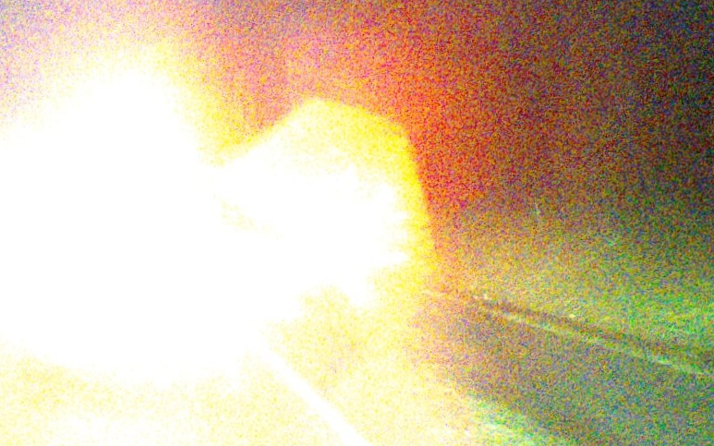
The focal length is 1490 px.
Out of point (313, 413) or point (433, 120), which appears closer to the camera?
point (313, 413)

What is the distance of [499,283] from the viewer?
26.2 metres

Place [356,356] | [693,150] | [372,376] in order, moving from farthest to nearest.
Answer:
1. [693,150]
2. [356,356]
3. [372,376]

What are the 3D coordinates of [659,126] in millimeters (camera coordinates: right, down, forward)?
(4613, -1413, 23690)

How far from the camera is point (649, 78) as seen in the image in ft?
77.7

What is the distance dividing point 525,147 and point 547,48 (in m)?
4.21

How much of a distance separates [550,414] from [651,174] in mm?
14268

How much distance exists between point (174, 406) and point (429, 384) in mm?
2057

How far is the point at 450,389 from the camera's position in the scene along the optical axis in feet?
36.8

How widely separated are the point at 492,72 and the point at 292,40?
71.3ft

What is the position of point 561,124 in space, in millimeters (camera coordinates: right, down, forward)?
(3438, -1616, 26096)

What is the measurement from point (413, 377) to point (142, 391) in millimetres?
2324

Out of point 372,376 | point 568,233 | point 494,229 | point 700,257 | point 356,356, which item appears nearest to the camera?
point 372,376

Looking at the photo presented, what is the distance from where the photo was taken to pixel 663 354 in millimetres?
15522

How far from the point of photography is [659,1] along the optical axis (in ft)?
80.3

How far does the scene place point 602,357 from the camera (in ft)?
49.0

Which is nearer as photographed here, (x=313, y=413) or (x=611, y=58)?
(x=313, y=413)

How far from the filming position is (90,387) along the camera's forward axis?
11.1m

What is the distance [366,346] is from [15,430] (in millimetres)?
5580

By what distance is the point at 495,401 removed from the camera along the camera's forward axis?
34.2ft

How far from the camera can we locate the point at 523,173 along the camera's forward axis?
31.6 m

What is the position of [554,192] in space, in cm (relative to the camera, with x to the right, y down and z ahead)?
(357, -54, 2793)

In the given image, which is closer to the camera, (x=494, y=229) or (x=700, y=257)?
(x=700, y=257)
